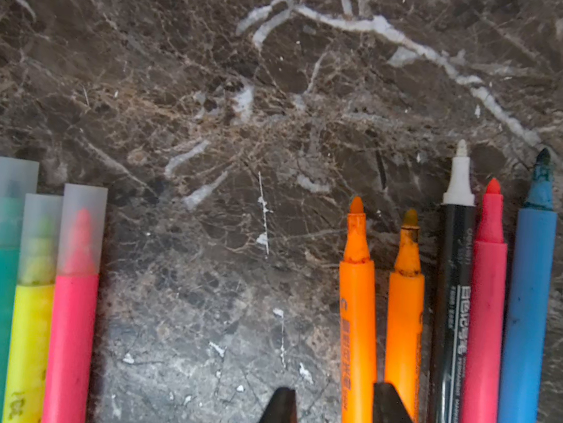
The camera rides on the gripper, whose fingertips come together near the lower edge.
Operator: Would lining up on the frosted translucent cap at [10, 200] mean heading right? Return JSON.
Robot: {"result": false}
